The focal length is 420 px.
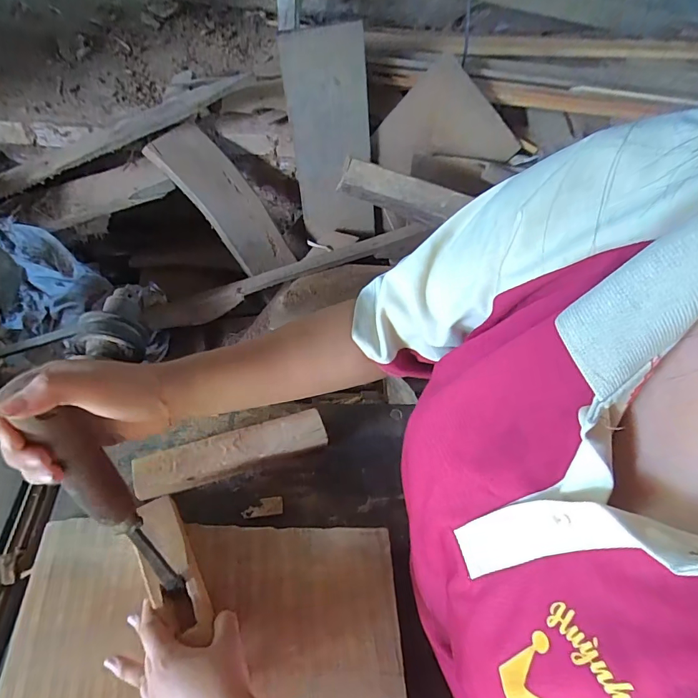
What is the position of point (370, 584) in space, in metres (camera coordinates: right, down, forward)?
(0.022, 0.245, 0.439)

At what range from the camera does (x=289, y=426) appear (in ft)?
1.70

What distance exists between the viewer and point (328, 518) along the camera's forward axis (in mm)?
499

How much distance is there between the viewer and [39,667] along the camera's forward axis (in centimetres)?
37.9

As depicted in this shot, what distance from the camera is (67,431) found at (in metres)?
0.27

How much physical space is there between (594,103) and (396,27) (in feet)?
2.34

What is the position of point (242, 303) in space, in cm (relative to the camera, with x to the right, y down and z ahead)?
(-30.8, -13.3, 121.9)

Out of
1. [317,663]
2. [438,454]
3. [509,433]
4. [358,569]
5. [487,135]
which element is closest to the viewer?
[509,433]

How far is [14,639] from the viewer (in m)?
0.39

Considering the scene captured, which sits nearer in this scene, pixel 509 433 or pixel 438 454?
pixel 509 433

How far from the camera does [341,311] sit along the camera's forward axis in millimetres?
380

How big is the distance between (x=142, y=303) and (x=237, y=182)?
0.47 m

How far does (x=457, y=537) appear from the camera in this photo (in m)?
0.26

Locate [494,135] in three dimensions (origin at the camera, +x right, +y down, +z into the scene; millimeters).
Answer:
(417, -613, 1212)

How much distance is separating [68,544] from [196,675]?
21.5 cm

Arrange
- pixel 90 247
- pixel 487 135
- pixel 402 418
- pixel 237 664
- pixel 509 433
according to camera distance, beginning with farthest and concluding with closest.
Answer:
1. pixel 90 247
2. pixel 487 135
3. pixel 402 418
4. pixel 237 664
5. pixel 509 433

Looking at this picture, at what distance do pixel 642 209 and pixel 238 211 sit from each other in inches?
48.85

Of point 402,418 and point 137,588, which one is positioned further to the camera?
point 402,418

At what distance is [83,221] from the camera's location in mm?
1230

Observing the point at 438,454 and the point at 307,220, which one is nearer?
the point at 438,454

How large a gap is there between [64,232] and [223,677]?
4.310 feet

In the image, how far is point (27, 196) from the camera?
1.22 metres

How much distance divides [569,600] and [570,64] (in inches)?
63.10
